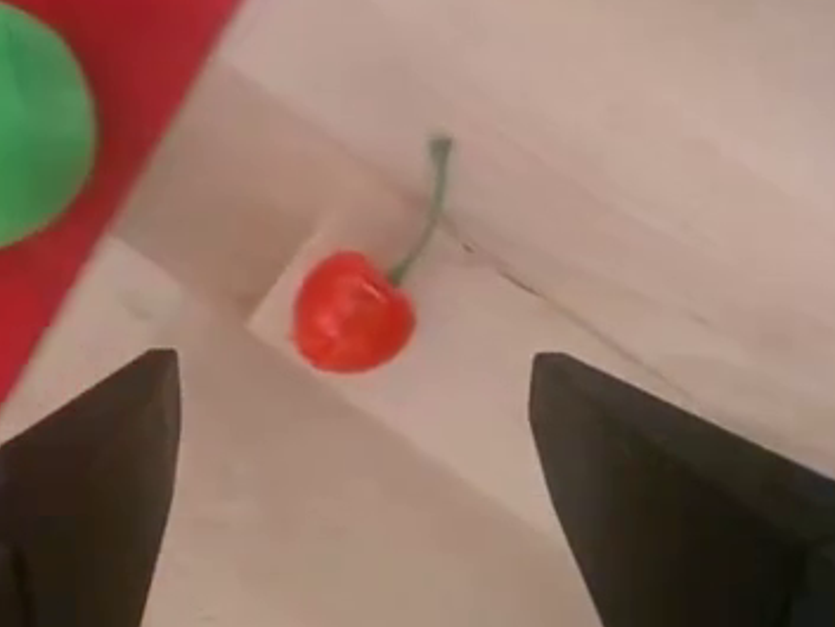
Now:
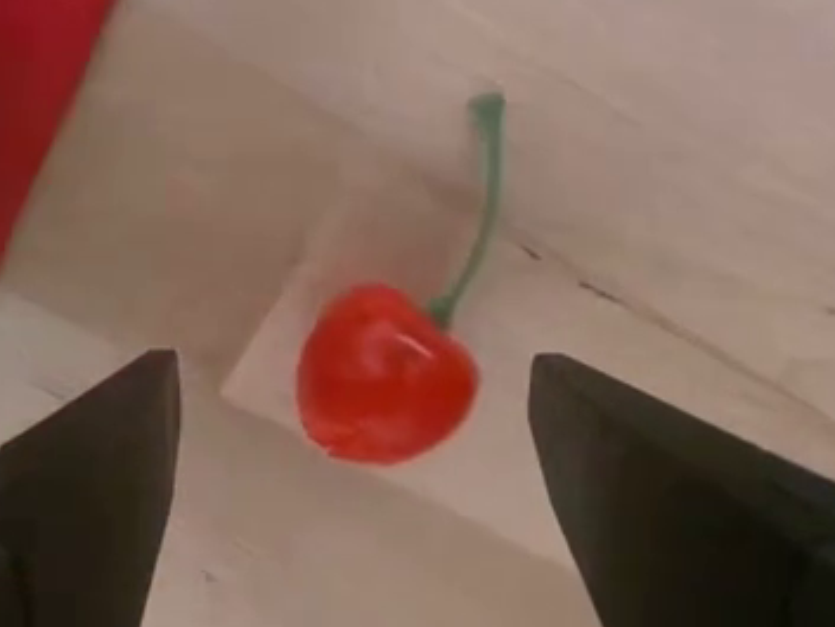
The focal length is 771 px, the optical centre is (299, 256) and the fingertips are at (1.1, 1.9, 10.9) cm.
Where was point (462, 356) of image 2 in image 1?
[405, 304]
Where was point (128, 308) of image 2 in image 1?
[191, 256]
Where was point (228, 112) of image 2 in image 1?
[269, 133]
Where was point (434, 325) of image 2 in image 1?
[389, 282]
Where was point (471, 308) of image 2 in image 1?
[423, 281]
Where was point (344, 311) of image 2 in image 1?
[330, 266]
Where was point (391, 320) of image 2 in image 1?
[361, 275]
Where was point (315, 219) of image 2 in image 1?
[318, 209]
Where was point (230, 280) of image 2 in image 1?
[259, 244]
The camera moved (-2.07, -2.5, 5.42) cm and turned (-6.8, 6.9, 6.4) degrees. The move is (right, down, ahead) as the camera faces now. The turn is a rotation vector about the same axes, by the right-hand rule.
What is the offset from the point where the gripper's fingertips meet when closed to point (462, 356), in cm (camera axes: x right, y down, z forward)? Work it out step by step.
Match in image 1: (405, 304)
Lens distortion: small
With the camera's turn undone = (405, 304) rotated by (6.8, -6.9, -6.4) degrees = (311, 206)
Parallax in x = 311 - 462 = -151 px
Pixels from centre = 311 - 299 = 12 px
Depth = (focal length · move right - pixels from centre · move ahead) / parallax = (771 · (-2.07) - 12 · 5.42) / (-151) = (-1595.97 - 65.04) / (-151) = -1661.01 / (-151) = 11.0 cm
Right of the camera = (x - centre x) · depth / focal length = (462 - 299) · 11.0 / 771 = 2.3 cm
Down from the camera = (y - centre y) · depth / focal length = (356 - 256) · 11.0 / 771 = 1.4 cm
Offset = (right, down, depth) - fingertips = (2.3, 1.4, 11.0) - (1.1, 1.9, 10.9) = (1.2, -0.5, 0.1) cm
Between the fingers? yes
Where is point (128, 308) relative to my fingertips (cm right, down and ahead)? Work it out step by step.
Match in image 1: (191, 256)
Lens distortion: small
With the camera's turn undone = (191, 256) rotated by (6.8, -6.9, -6.4) degrees = (89, 181)
Parallax in y = 181 - 308 = -127 px
Pixels from centre = 181 - 256 = -75 px
Depth = (focal length · move down - pixels from centre · move ahead) / parallax = (771 · (-2.5) - (-75) · 5.42) / (-127) = (-1927.5 - (-406.5)) / (-127) = -1521 / (-127) = 12.0 cm
Right of the camera = (x - centre x) · depth / focal length = (128 - 299) · 12.0 / 771 = -2.7 cm
Down from the camera = (y - centre y) · depth / focal length = (308 - 256) · 12.0 / 771 = 0.8 cm
Offset = (right, down, depth) - fingertips = (-2.7, 0.8, 12.0) - (1.1, 1.9, 10.9) = (-3.8, -1.1, 1.1) cm
Between the fingers? maybe
